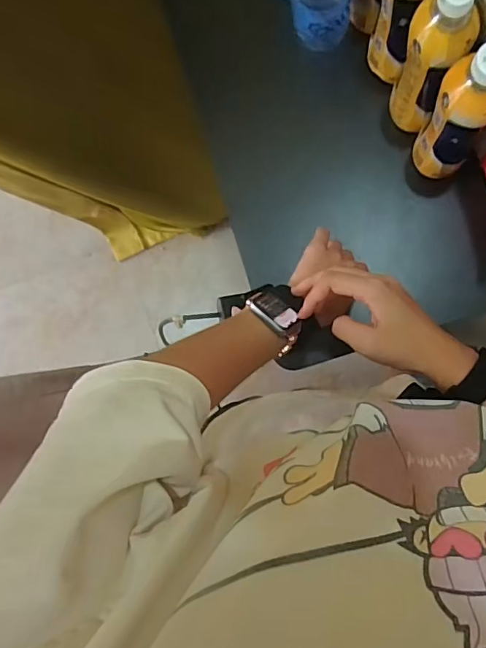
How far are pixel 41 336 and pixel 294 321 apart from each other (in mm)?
1232

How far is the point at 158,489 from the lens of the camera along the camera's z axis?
0.311 metres

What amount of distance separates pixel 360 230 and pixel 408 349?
1.033ft

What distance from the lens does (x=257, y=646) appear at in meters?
0.174

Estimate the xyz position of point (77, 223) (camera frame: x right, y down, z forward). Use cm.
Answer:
(-45.7, -27.4, 148.2)

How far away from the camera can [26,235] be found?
1530mm

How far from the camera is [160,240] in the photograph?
1446 mm

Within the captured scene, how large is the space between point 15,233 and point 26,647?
1.506 metres

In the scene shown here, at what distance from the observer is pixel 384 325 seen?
381 millimetres

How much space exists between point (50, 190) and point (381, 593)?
45.19 inches

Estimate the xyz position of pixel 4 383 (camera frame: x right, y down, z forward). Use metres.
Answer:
(-0.276, 0.074, 0.602)

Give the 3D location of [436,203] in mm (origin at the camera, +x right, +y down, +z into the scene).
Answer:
(253, -154, 628)

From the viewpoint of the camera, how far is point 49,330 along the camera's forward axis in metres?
1.489

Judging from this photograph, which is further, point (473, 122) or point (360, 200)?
point (360, 200)

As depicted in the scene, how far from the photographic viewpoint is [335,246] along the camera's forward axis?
0.519m

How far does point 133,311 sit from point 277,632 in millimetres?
1319

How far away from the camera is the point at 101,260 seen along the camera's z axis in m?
1.468

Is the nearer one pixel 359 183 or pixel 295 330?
pixel 295 330

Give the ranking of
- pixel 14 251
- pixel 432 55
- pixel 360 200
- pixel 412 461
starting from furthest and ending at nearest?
pixel 14 251 > pixel 360 200 > pixel 432 55 > pixel 412 461

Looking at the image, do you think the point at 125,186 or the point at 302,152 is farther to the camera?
the point at 125,186

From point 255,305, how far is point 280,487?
198mm

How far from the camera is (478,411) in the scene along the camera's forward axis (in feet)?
0.987

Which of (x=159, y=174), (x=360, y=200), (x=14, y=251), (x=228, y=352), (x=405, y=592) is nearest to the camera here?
(x=405, y=592)
